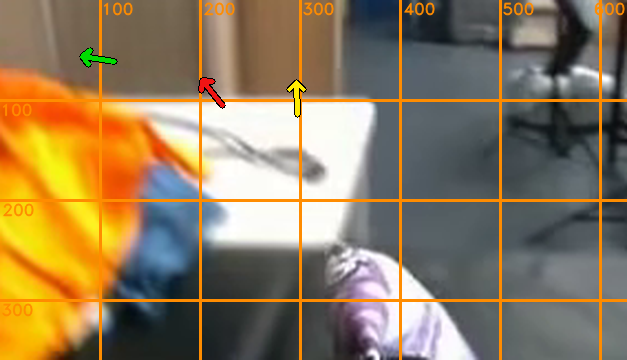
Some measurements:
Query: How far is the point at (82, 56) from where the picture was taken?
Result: 1.95 m
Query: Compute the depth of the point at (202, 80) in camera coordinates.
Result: 1.90 m
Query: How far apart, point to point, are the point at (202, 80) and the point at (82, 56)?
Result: 0.33 m
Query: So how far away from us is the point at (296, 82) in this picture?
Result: 2.18 m
